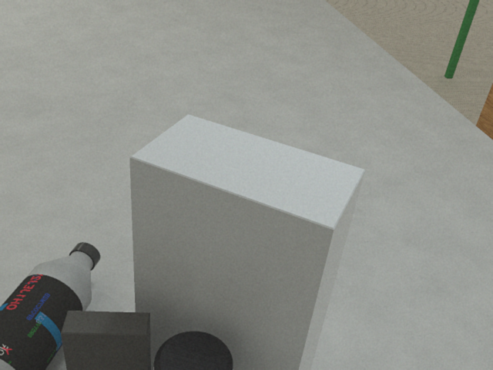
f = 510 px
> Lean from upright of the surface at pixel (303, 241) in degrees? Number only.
0
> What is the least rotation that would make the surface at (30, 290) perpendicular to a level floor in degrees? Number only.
81
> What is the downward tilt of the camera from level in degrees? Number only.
34
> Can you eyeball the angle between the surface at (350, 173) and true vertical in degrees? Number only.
90
